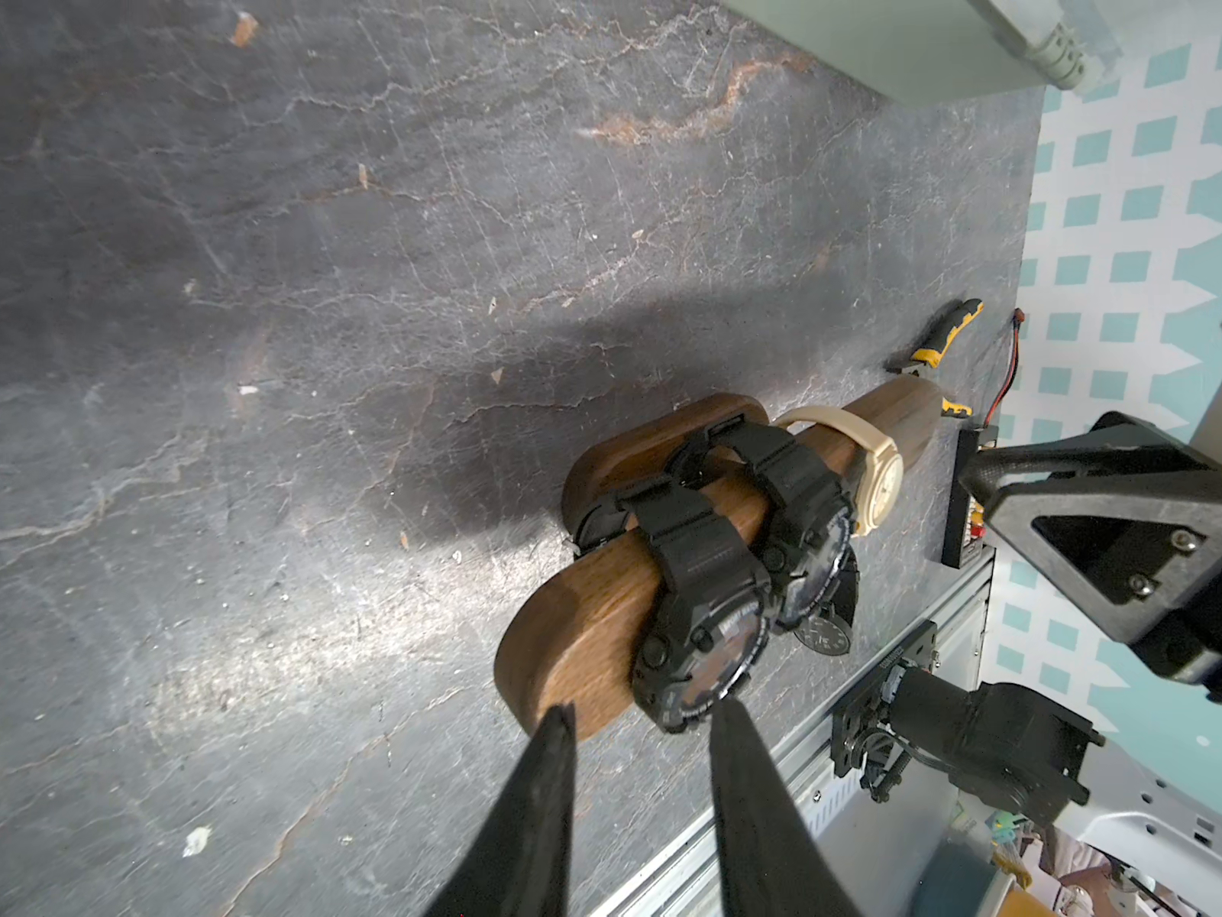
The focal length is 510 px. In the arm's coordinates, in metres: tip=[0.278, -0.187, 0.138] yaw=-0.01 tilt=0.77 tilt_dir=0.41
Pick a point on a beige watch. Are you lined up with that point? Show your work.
Beige watch: pixel (876, 494)
Going straight down, the gripper lands at: (509, 623)
Offset right in the image ~ 0.156 m
Offset up in the image ~ 0.009 m
Image right, in the arm's axes = (cos(yaw), sin(yaw)) = (cos(-0.01), sin(-0.01)) = (1.000, -0.010)
Image up, in the arm's axes = (-sin(yaw), cos(yaw)) = (0.010, 1.000)
Move = offset right * image right + offset up * image up = 0.156 * (1.000, -0.010) + 0.009 * (0.010, 1.000) = (0.156, 0.007) m
New position = tip + move = (0.278, -0.187) + (0.156, 0.007) = (0.434, -0.180) m
Distance to move = sqrt(0.156**2 + 0.007**2) = 0.156 m
Lined up (within 0.02 m)? 0.156 >= 0.02, so no
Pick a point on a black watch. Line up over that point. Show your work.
Black watch: pixel (800, 545)
Going straight down, the gripper lands at: (509, 623)
Offset right in the image ~ 0.089 m
Offset up in the image ~ 0.006 m
Image right, in the arm's axes = (cos(yaw), sin(yaw)) = (cos(-0.01), sin(-0.01)) = (1.000, -0.010)
Image up, in the arm's axes = (-sin(yaw), cos(yaw)) = (0.010, 1.000)
Move = offset right * image right + offset up * image up = 0.089 * (1.000, -0.010) + 0.006 * (0.010, 1.000) = (0.089, 0.005) m
New position = tip + move = (0.278, -0.187) + (0.089, 0.005) = (0.367, -0.182) m
Distance to move = sqrt(0.089**2 + 0.005**2) = 0.089 m
Lined up to begin with (within 0.02 m)? 0.089 >= 0.02, so no
